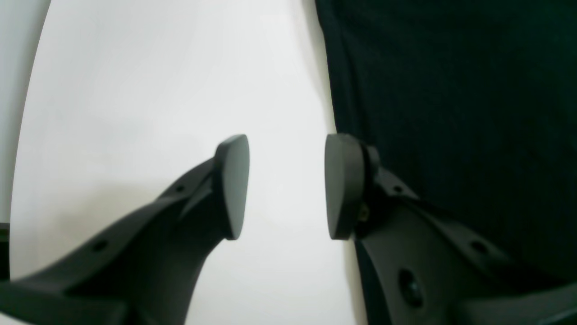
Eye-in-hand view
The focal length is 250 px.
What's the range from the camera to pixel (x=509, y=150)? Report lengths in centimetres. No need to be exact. Approximately 19 cm
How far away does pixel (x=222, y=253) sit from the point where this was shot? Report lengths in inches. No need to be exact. Approximately 8 in
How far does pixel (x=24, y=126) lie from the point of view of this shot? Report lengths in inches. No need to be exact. Approximately 10 in
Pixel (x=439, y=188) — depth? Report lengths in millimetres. Approximately 187 mm
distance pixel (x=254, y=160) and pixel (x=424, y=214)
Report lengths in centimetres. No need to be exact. Approximately 15 cm
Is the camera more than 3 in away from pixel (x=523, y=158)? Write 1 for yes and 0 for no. 1
